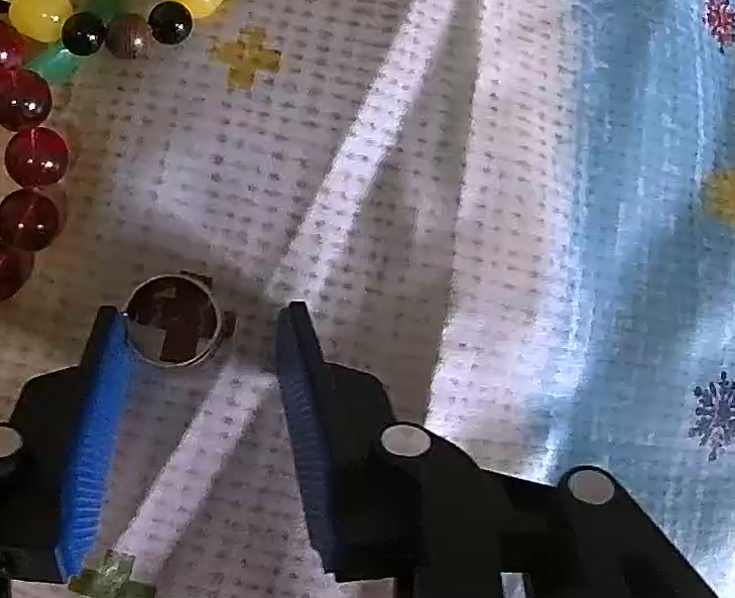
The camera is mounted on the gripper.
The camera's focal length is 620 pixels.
the spot at (x=144, y=289) depth value (inches): 4.7
range to the spot at (x=107, y=39) (inches): 4.5
the spot at (x=499, y=95) → the spot at (x=261, y=46) length (inches): 2.2
the spot at (x=687, y=366) range from camera (inches): 5.7
the spot at (x=143, y=528) to the spot at (x=320, y=319) straight line (inches): 2.1
